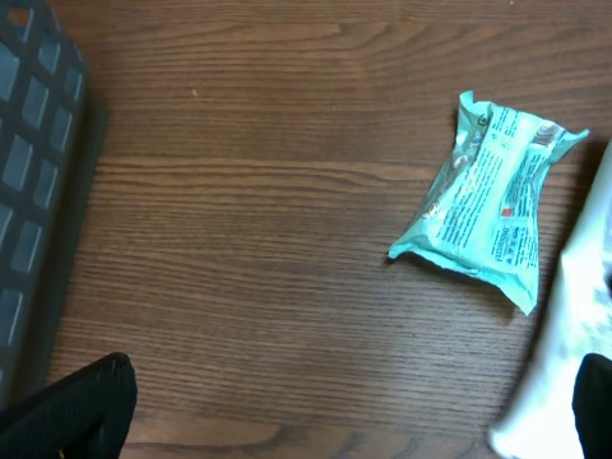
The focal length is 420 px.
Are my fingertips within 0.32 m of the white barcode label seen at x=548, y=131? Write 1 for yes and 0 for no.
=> 1
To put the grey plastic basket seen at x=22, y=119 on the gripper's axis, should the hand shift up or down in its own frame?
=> up
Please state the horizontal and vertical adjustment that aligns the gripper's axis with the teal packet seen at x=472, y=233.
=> 0.066 m to the right / 0.026 m down
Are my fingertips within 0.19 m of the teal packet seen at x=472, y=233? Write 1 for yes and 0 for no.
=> 1
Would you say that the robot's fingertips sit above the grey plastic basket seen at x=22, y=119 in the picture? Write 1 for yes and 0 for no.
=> 0
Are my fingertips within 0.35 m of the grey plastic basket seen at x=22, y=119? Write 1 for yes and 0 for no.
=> 1
